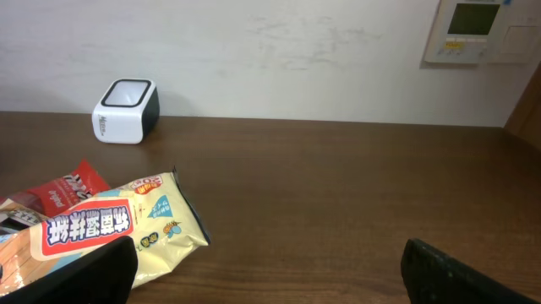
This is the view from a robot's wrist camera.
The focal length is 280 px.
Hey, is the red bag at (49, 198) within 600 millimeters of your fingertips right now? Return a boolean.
true

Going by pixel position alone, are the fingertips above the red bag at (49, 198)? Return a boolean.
False.

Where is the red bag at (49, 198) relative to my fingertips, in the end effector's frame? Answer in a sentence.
Move 251 millimeters to the left, 107 millimeters down and 186 millimeters forward.

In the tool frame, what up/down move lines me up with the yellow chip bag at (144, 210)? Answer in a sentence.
It's 107 millimeters down.

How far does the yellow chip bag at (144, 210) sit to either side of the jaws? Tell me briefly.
133 millimeters to the left or so.

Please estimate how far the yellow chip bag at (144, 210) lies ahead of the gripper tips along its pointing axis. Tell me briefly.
About 165 millimeters.

